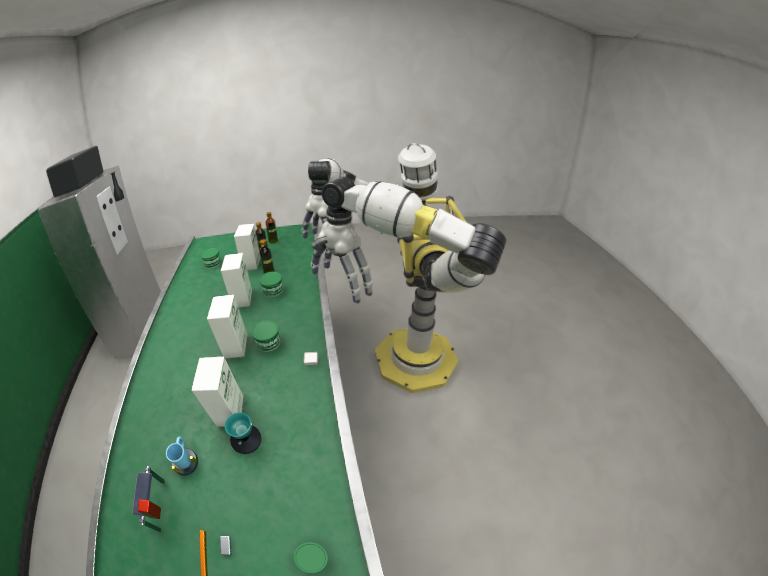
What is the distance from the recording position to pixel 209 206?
11.045 ft

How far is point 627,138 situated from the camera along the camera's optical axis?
2987 mm

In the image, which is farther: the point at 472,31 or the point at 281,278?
the point at 472,31

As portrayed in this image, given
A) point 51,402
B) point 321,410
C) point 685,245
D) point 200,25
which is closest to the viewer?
point 321,410

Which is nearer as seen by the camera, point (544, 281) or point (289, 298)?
point (289, 298)

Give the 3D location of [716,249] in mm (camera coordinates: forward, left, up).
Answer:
(2060, -3502, 406)

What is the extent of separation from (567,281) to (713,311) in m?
1.861

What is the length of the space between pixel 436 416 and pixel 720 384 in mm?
3032

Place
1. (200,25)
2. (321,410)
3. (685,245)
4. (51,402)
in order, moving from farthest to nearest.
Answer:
(685,245), (200,25), (51,402), (321,410)

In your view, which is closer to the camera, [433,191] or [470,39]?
[433,191]

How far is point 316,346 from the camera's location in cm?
125.9

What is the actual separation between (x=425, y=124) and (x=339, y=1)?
5.716ft

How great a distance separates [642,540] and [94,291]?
155.50 inches

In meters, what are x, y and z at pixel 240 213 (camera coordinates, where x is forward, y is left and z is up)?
(3.531, 1.725, 0.896)

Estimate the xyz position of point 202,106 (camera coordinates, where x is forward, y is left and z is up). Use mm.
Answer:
(2667, 1938, 1938)

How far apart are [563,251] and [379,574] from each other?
4020 mm

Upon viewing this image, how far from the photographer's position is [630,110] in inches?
109.91

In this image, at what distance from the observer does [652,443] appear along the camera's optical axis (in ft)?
5.079

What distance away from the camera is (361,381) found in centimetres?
210.0

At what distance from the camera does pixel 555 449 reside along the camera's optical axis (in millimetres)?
1647

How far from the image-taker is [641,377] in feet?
6.683

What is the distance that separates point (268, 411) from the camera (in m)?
1.003

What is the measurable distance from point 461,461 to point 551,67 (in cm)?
453.3
